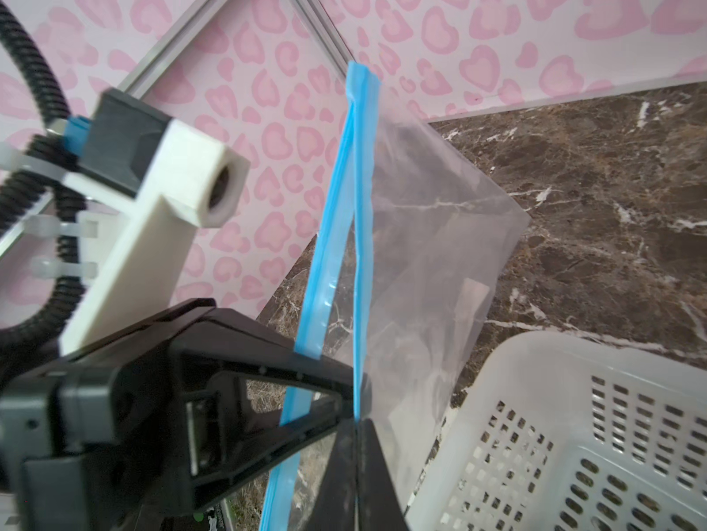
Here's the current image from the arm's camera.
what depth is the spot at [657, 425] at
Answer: About 0.162 m.
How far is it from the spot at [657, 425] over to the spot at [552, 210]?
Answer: Approximately 0.241 m.
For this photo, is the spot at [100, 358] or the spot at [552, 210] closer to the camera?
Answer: The spot at [100, 358], it seems.
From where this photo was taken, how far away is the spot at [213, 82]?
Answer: That's 0.568 m.
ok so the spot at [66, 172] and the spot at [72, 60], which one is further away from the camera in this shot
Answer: The spot at [72, 60].
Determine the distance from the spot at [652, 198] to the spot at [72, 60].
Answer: I'd say 0.782 m.
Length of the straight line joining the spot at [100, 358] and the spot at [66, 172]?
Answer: That's roughly 0.069 m.
